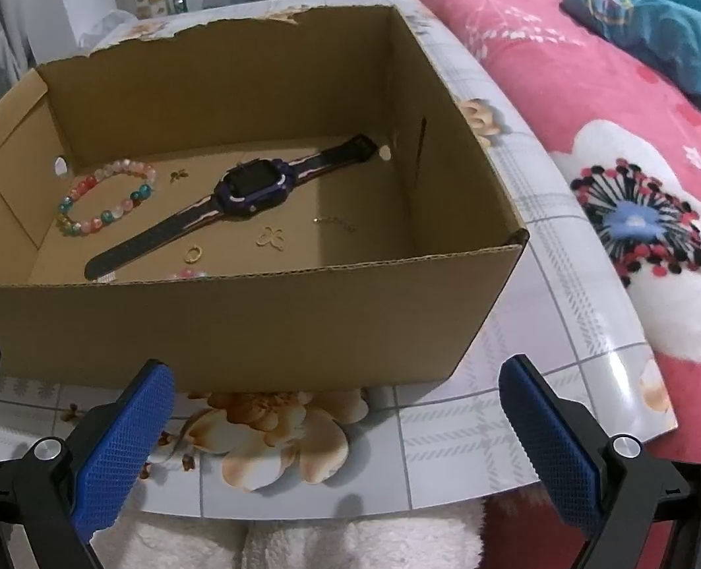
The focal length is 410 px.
From the camera's viewpoint, the closer of pixel 22,175 and pixel 112,157 is pixel 22,175.
From the camera's viewpoint, the closer of pixel 195,349 and pixel 33,159 is pixel 195,349.
From the camera's viewpoint, the closer of pixel 421,233 and pixel 151,399 is pixel 151,399.
